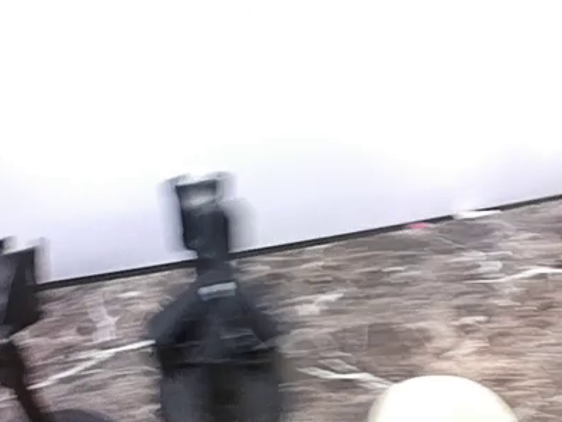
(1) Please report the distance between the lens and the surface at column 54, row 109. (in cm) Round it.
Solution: 42 centimeters.
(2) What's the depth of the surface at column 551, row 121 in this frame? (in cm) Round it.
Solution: 65 centimeters.
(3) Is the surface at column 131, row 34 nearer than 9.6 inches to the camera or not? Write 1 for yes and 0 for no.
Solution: 0
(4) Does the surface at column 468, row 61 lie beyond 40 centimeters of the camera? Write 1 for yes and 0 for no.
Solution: 1
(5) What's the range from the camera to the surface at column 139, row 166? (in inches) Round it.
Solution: 19 inches.
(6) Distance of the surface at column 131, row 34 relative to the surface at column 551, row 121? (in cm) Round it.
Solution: 61 centimeters.
